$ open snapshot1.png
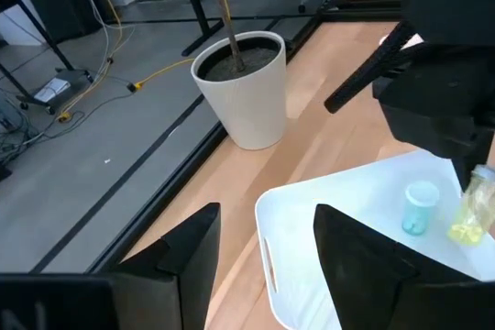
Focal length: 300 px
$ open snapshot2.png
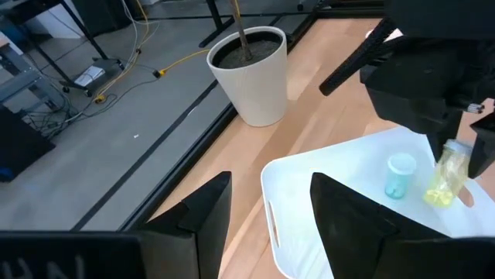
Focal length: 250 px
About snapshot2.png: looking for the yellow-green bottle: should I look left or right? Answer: right
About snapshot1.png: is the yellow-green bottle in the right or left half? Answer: right
